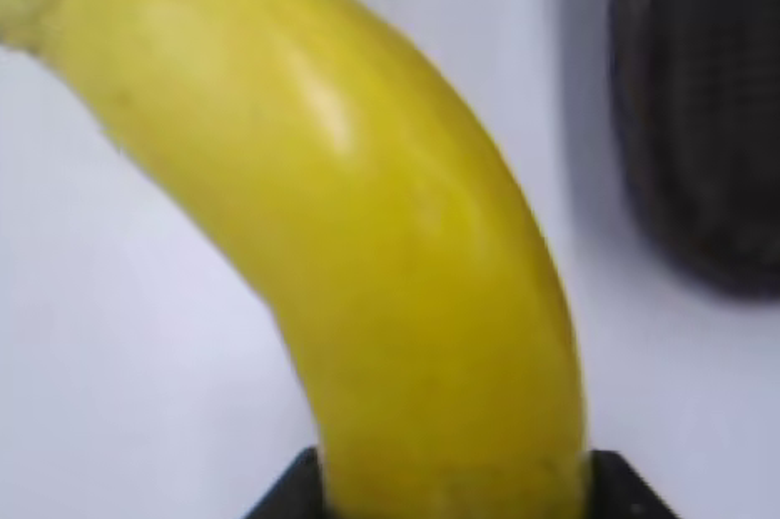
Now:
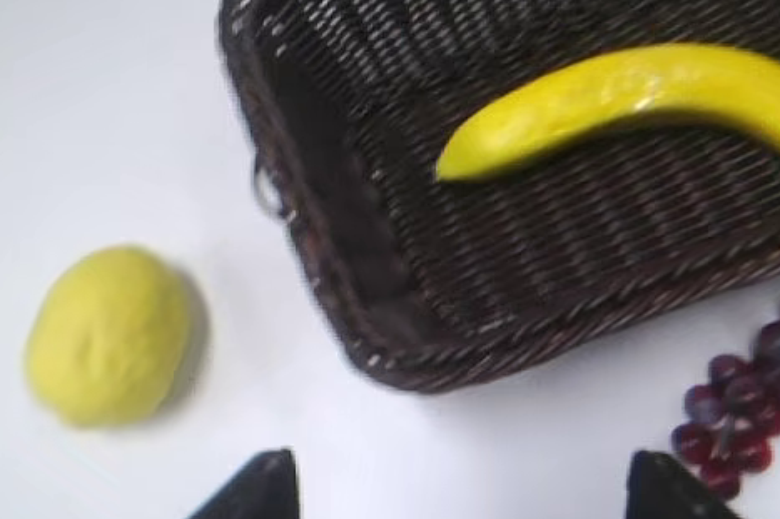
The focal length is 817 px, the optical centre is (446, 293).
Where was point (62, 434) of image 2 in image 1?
[91, 141]
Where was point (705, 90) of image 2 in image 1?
out of view
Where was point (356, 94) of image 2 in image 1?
out of view
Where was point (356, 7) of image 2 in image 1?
out of view
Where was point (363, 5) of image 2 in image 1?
out of view
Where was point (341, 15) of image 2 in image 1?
out of view
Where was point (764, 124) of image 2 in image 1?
out of view
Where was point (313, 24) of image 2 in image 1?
out of view
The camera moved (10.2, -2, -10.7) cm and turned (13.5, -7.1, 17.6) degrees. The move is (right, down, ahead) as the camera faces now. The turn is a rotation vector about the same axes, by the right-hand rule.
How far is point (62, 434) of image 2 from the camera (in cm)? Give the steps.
Same point in image 1: (91, 141)
Lens distortion: small
Without the rotation = (91, 141) rotated by (-13.5, 7.1, -17.6) degrees = (206, 429)
Disparity in x = 206 - 62 = 144 px
Pixels from centre = 206 - 446 = -240 px
Depth = (focal length * move right - pixels from centre * move ahead) / disparity = (817 * 10.2 - (-240) * (-10.7)) / 144 = (8333.4 - 2568) / 144 = 5765.4 / 144 = 40.0 cm
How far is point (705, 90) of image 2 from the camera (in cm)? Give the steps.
Same point in image 1: out of view, so can't triangulate
Depth ≈ 37.7 cm
